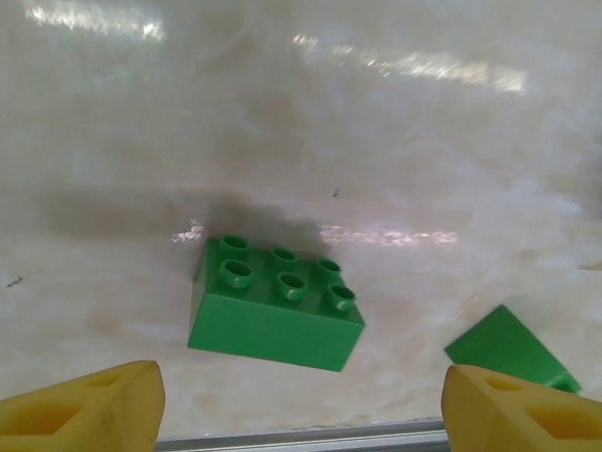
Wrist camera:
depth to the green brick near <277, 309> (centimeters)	10.9
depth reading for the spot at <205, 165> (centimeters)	12.1
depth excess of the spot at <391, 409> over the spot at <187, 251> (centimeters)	5.0
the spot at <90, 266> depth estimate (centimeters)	12.7
